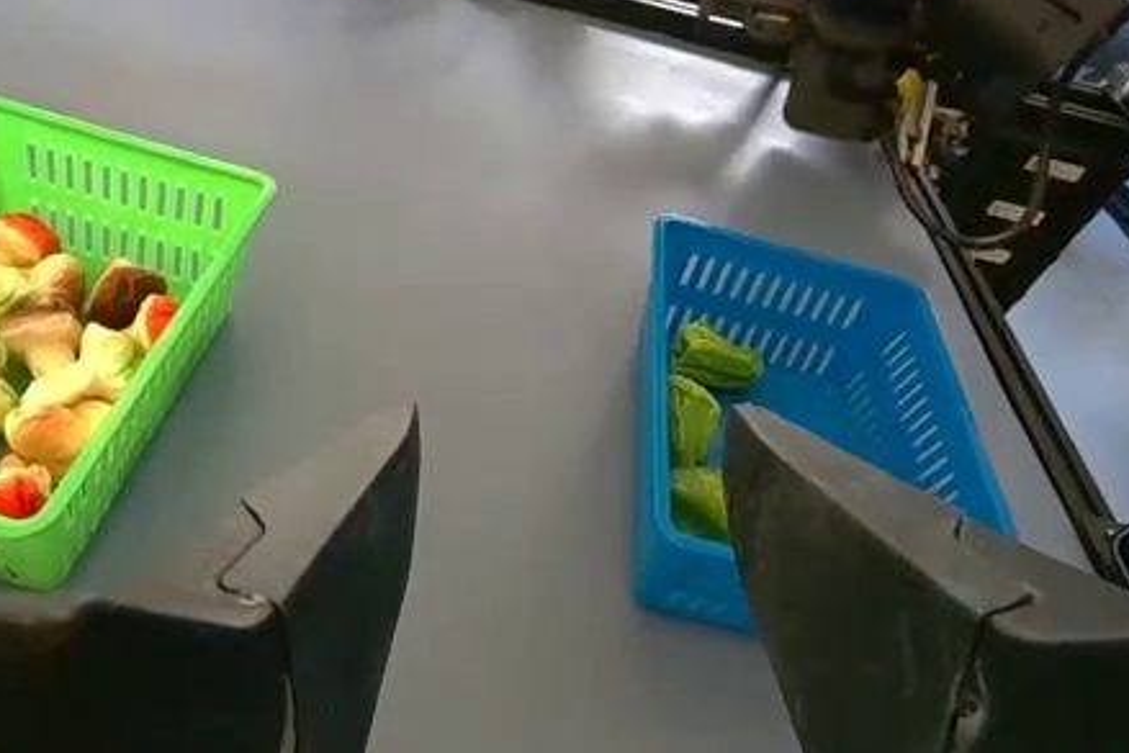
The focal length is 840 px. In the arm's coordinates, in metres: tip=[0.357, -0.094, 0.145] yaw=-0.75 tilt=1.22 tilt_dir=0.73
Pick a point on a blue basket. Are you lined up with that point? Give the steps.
Blue basket: at (860, 384)
Where the gripper would land if it went straight down: below the image
Gap right in the image ≈ 0.177 m
Gap up in the image ≈ 0.170 m
Image right, in the arm's axes = (cos(yaw), sin(yaw)) = (cos(-0.75), sin(-0.75)) = (0.732, -0.682)
Image up, in the arm's axes = (-sin(yaw), cos(yaw)) = (0.682, 0.732)
Move = gap right · image right + gap up · image up = 0.177 · (0.732, -0.682) + 0.170 · (0.682, 0.732) = (0.246, 0.004) m
Goal = tip + move = (0.357, -0.094) + (0.246, 0.004) = (0.603, -0.090) m
Length of the move = √(0.246² + 0.004²) = 0.246 m
Lined up (within 0.02 m)? 0.246 ≥ 0.02, so no
